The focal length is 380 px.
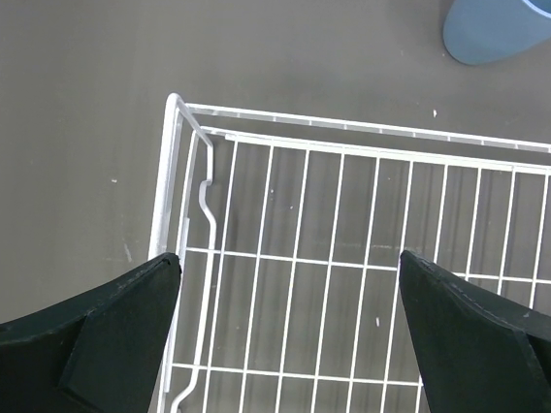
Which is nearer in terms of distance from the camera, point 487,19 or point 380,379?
point 487,19

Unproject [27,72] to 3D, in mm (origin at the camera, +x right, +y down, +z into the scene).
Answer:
(-203, -110, 315)

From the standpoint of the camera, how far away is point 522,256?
32.4 cm

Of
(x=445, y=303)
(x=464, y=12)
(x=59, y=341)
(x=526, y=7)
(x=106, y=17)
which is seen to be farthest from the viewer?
(x=106, y=17)

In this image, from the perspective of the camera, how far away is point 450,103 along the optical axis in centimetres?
32.5

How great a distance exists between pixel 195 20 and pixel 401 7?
0.177 meters

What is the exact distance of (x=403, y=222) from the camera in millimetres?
321

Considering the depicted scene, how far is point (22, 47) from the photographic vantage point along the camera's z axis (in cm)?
31.5

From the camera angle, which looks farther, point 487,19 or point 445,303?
point 487,19

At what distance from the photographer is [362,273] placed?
32.0cm

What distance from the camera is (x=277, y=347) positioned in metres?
0.316

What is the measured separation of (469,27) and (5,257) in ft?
1.332

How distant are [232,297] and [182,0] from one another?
9.91 inches

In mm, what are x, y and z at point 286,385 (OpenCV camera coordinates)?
(10, 151, 316)

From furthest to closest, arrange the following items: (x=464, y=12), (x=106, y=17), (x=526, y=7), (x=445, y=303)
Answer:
(x=106, y=17) > (x=464, y=12) > (x=526, y=7) > (x=445, y=303)

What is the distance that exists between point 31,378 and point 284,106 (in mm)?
283

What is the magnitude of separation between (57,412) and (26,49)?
1.100 ft

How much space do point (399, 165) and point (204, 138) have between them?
16.5 centimetres

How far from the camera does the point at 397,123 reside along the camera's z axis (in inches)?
12.73

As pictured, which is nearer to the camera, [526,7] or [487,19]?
[526,7]

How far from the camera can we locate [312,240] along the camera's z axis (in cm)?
31.9

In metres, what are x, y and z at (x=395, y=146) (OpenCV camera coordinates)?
(0.103, -0.051, 0.323)

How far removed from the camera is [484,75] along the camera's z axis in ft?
1.072
